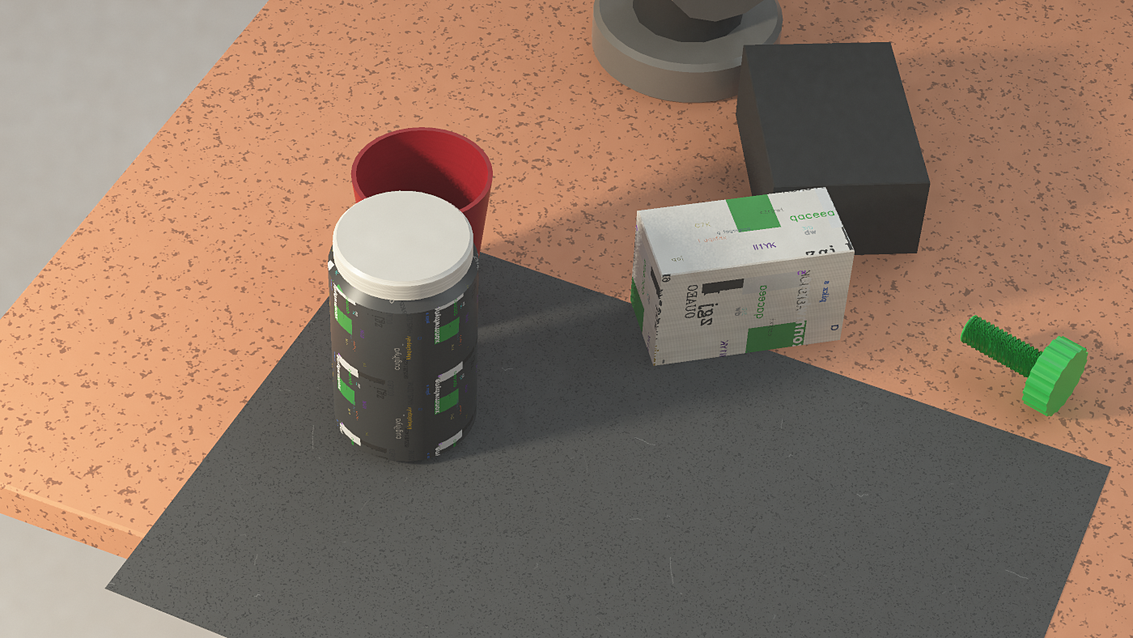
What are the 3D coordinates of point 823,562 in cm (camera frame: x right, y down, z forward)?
(15.0, 14.2, 139.4)

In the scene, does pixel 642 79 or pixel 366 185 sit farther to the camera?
pixel 642 79

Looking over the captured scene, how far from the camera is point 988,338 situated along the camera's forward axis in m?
1.49

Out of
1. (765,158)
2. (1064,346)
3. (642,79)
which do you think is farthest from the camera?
(642,79)

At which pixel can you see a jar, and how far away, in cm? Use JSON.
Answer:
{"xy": [404, 325], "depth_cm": 134.9}

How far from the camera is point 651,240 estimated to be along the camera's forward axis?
1.47 meters

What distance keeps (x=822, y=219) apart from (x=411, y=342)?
11.38 inches

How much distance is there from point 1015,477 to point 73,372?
581 mm

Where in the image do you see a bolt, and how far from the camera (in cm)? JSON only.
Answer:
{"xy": [1039, 367], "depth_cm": 145.8}

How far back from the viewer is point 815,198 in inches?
59.11

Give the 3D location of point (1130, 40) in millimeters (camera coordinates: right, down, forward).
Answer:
(415, -204, 1758)

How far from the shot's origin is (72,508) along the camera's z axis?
4.602ft

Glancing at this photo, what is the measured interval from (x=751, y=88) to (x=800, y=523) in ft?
1.11

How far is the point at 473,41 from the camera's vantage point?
172.9 cm

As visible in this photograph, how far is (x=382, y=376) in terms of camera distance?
4.528 ft

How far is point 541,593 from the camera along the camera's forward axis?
4.495 ft

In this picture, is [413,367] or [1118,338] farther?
[1118,338]

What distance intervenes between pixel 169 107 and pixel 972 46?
4.244 feet

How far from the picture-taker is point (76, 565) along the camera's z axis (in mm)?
2302
